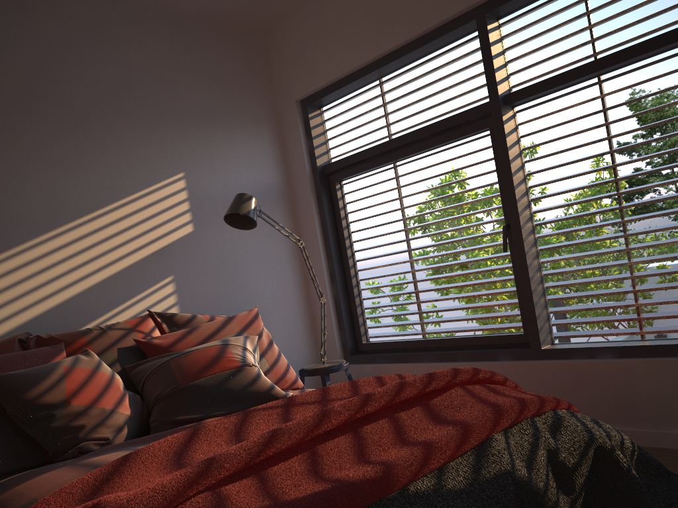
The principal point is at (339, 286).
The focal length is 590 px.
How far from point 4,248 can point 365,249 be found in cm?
221

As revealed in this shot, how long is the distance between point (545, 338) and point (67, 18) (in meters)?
3.22

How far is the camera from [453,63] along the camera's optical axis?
3447 millimetres

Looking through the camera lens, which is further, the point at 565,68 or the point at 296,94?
the point at 296,94

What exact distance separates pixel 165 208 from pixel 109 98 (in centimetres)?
71

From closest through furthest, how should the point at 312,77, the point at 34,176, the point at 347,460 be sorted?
1. the point at 347,460
2. the point at 34,176
3. the point at 312,77

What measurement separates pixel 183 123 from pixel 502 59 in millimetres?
1985

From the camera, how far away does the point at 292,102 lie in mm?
4226

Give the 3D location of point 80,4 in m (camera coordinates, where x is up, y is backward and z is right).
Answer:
(1.63, -3.39, -1.50)

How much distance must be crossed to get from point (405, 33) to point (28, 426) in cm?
284

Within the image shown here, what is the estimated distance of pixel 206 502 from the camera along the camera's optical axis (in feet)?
4.47

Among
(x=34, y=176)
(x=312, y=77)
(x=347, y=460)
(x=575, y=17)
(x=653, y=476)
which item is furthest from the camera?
(x=312, y=77)

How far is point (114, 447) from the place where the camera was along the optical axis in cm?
217

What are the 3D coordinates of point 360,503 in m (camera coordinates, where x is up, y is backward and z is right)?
(-0.53, -1.44, 0.05)

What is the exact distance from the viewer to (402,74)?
3.72 meters

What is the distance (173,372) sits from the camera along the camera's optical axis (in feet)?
8.55

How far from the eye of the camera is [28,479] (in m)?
1.97

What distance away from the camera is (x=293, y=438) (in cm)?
158

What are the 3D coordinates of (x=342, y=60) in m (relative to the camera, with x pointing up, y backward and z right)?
(1.48, -3.83, 0.02)

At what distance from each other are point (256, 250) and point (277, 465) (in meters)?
2.61

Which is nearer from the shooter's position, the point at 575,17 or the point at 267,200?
the point at 575,17

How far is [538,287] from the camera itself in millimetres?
3202

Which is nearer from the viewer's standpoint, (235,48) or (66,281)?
(66,281)
